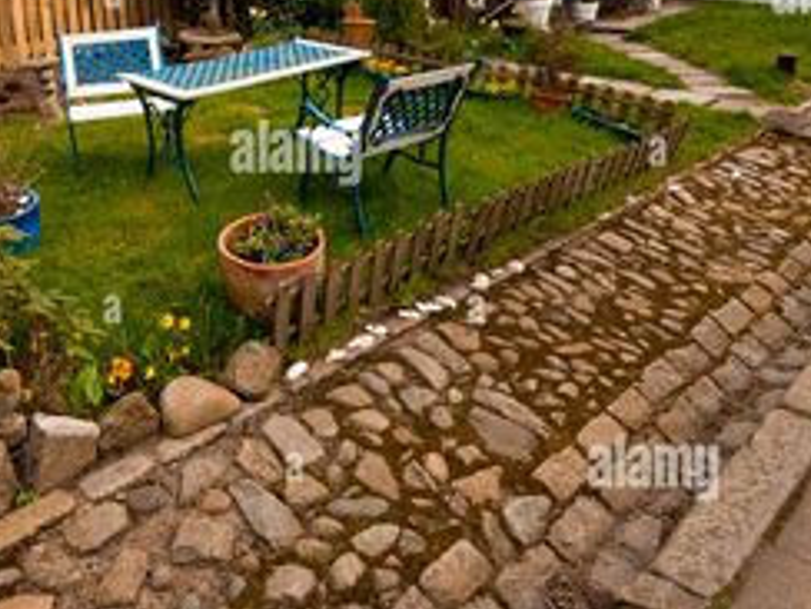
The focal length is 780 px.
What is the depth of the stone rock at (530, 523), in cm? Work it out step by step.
Endpoints: (526, 494), (526, 546)
Actual span ≈ 21.2 cm
Apparent span = 546 − 494 = 52 px
Distance = focal length × actual span / apparent span = 780 × 21.2 / 52 = 318.0 cm
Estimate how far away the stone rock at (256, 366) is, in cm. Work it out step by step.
Endpoints: (221, 371), (282, 371)
Actual span ≈ 28.7 cm
Apparent span = 282 − 221 = 61 px
Distance = focal length × actual span / apparent span = 780 × 28.7 / 61 = 367.0 cm
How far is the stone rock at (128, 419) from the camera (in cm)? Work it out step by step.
Endpoints: (99, 444), (159, 415)
Actual span ≈ 28.3 cm
Apparent span = √((159 − 99)² + (444 − 415)²) = 67 px
Distance = focal length × actual span / apparent span = 780 × 28.3 / 67 = 329.5 cm
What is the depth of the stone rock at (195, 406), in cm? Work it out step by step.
Endpoints: (158, 403), (242, 403)
Actual span ≈ 37.3 cm
Apparent span = 242 − 158 = 84 px
Distance = focal length × actual span / apparent span = 780 × 37.3 / 84 = 346.4 cm
